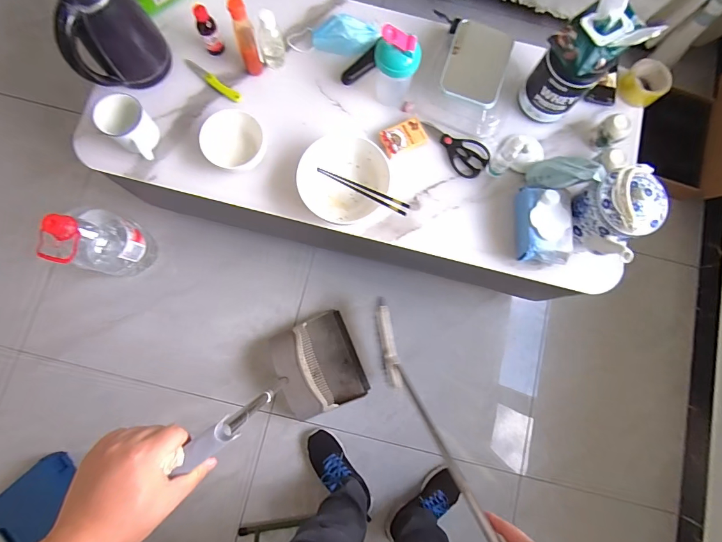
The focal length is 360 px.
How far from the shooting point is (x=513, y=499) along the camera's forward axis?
1.077 m

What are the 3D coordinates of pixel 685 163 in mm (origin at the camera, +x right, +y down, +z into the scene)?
(1108, -366, 1237)

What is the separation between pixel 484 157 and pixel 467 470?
89.3 centimetres

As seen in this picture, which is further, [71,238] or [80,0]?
[71,238]

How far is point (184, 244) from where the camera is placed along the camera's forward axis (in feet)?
3.842

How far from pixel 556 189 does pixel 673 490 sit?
106.6 centimetres

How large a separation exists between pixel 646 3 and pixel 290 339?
5.073ft

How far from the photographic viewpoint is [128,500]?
304 mm

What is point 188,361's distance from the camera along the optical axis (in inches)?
45.85

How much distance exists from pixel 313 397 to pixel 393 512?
0.419 meters

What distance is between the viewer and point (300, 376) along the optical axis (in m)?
1.010

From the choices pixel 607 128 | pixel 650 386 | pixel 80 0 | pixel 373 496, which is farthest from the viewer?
pixel 650 386

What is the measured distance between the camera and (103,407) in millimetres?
1147

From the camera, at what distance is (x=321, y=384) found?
40.33 inches

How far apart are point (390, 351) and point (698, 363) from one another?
102.3cm

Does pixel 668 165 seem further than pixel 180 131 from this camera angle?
Yes

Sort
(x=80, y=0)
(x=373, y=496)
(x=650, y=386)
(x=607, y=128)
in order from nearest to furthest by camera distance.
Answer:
(x=80, y=0), (x=607, y=128), (x=373, y=496), (x=650, y=386)

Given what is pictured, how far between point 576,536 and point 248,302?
1273 millimetres

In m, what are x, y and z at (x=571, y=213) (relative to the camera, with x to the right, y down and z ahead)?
(0.446, -0.122, 0.767)

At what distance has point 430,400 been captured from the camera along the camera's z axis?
112.7 centimetres

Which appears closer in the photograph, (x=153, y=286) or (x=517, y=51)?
(x=517, y=51)

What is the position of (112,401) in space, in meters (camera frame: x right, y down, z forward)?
(-0.793, 0.414, 1.153)

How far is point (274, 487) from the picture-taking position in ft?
3.645
